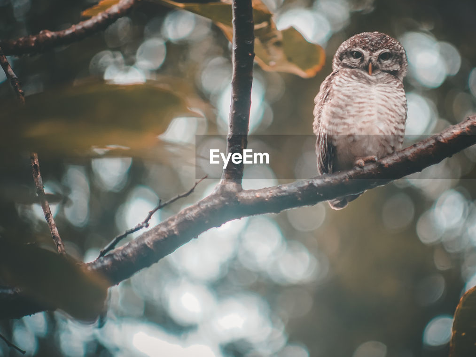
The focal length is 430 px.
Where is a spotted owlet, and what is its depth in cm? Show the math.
Position in the image: (361, 104)
Edge pixels: (332, 207), (380, 33)
Size in pixels = sqrt((380 - 332)**2 + (207 - 33)**2) = 180 px
Actual size ~ 20.0 cm
Distance from the camera = focal length * actual size / size in pixels = 430 * 20.0 / 180 = 47.8 cm
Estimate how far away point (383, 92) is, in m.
0.482
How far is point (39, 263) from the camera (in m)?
0.165
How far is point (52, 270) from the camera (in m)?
0.164
